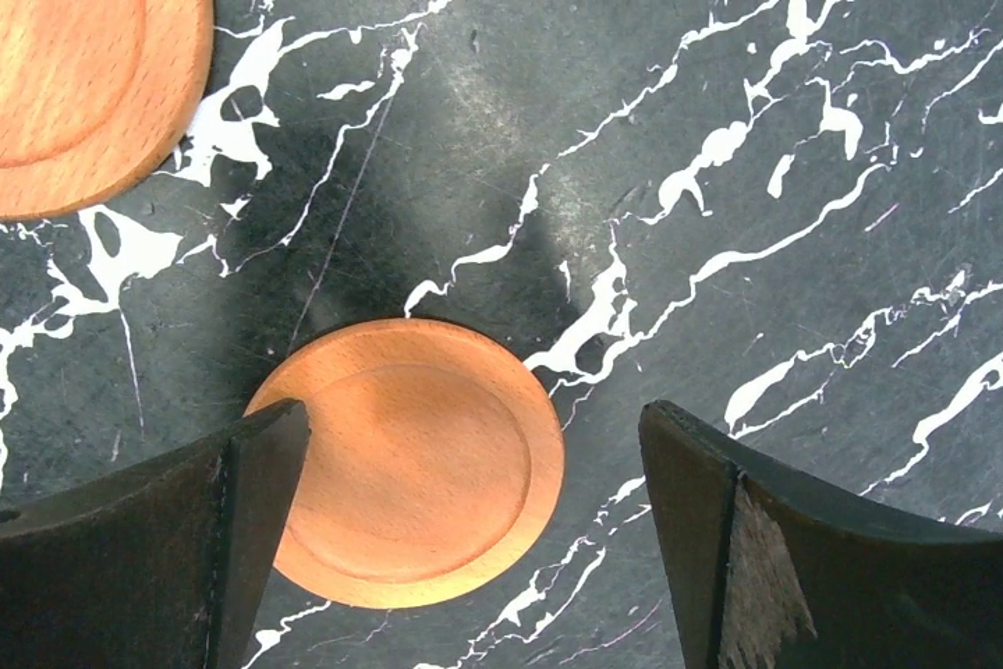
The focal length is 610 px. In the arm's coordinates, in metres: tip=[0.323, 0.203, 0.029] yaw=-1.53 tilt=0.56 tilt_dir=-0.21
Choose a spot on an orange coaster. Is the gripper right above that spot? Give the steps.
Orange coaster: at (435, 459)
Going straight down, the gripper lands at: (464, 400)
Gap right in the picture ≈ -0.008 m
Gap up in the picture ≈ -0.017 m
Picture right, in the arm's axes = (cos(yaw), sin(yaw)) = (cos(-1.53), sin(-1.53)) = (0.041, -0.999)
Picture up, in the arm's axes = (-sin(yaw), cos(yaw)) = (0.999, 0.041)
Move = gap right × picture right + gap up × picture up = -0.008 × (0.041, -0.999) + (-0.017) × (0.999, 0.041) = (-0.017, 0.007) m
New position = tip + move = (0.323, 0.203) + (-0.017, 0.007) = (0.306, 0.210) m
Distance to move = √((-0.017)² + 0.007²) = 0.018 m
Lined up (within 0.02 m)? 0.018 < 0.02, so yes
